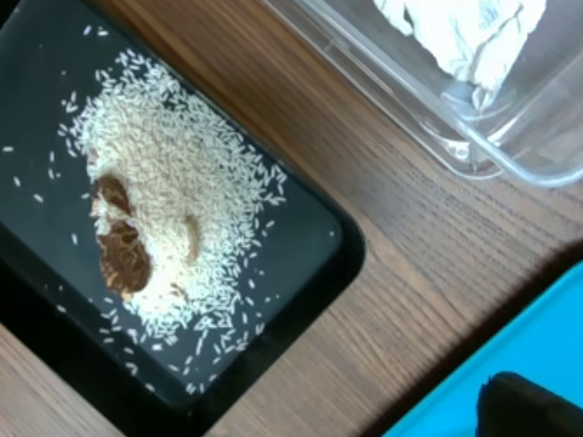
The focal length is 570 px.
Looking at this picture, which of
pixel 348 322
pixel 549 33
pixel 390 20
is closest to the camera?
pixel 390 20

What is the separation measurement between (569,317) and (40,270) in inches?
12.63

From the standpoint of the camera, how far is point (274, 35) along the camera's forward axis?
0.324 meters

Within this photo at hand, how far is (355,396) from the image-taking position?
361 millimetres

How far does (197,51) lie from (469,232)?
0.621 feet

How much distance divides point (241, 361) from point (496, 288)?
0.516 feet

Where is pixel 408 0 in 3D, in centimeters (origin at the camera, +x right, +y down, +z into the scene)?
(5.7, -10.9, 28.8)

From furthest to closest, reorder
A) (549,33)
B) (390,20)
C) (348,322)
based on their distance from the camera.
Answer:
1. (348,322)
2. (549,33)
3. (390,20)

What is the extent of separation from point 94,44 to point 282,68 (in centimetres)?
11.5

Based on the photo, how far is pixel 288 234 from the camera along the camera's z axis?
1.121 feet

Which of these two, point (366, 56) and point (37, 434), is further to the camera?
point (37, 434)

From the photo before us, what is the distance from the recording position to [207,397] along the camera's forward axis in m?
0.363

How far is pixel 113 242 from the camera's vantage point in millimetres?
330

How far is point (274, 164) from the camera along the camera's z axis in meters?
0.334

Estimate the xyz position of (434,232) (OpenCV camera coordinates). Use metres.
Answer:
(0.081, 0.008, 0.341)

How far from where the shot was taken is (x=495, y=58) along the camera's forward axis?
0.301m

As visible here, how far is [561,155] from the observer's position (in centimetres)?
25.4

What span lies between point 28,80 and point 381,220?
0.763 feet

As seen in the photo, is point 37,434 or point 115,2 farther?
point 37,434

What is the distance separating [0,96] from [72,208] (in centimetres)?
8.4

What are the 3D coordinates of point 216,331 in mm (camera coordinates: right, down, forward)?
(-48, 71, 354)

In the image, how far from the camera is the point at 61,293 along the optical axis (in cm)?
35.8
